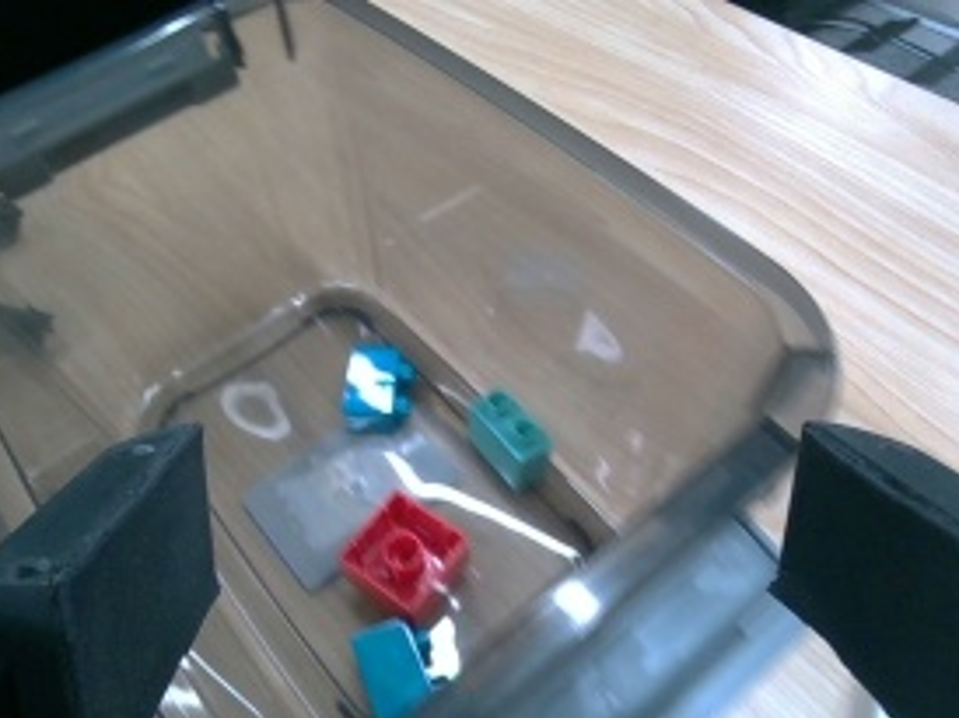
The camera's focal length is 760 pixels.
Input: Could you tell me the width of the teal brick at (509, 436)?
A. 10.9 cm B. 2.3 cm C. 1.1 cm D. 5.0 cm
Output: B
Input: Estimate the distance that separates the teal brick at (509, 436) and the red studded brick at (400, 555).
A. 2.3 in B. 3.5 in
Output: A
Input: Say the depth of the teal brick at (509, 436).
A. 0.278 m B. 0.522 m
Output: A
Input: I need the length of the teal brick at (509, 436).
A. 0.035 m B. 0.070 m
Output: A
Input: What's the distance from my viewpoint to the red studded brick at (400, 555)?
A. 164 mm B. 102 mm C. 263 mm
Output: C
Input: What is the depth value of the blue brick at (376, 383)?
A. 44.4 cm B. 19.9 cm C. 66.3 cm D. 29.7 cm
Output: D
